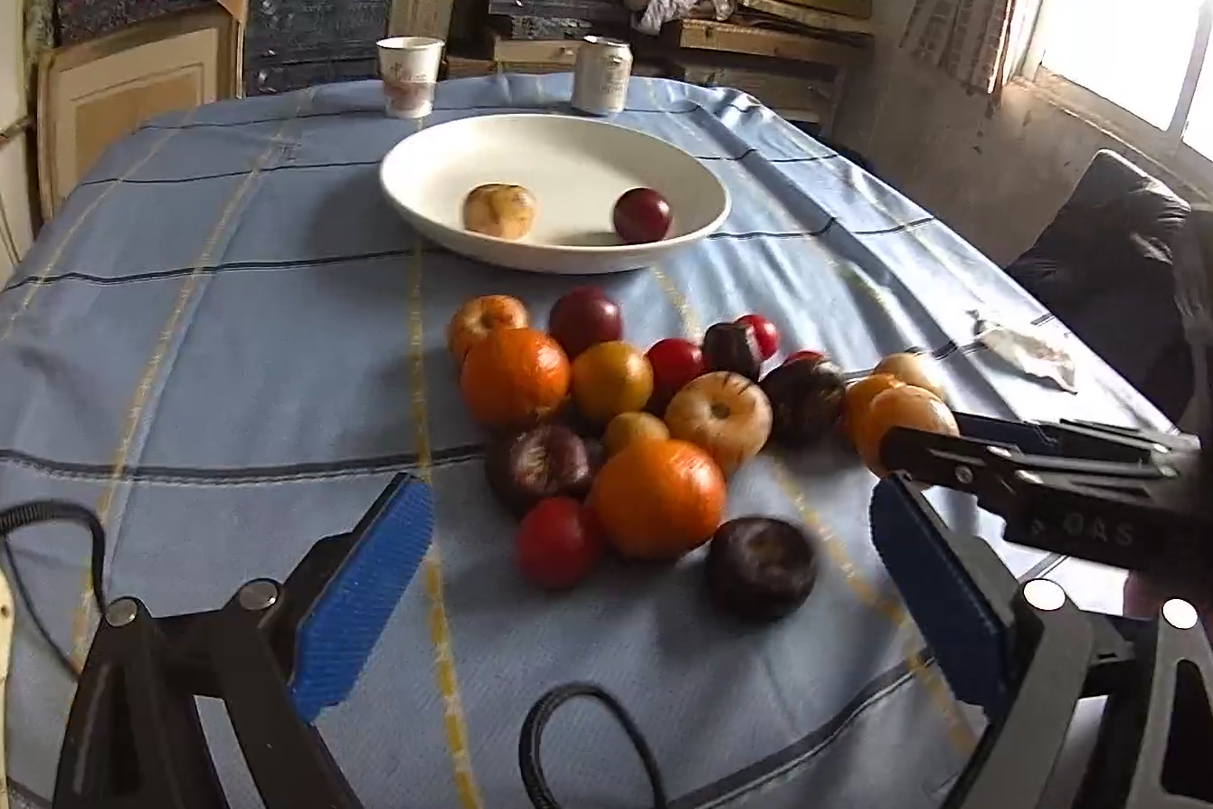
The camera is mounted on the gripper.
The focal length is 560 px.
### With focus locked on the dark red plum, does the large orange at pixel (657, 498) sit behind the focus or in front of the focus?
in front of the focus

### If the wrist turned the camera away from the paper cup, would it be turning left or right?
right

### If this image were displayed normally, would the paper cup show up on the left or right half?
left

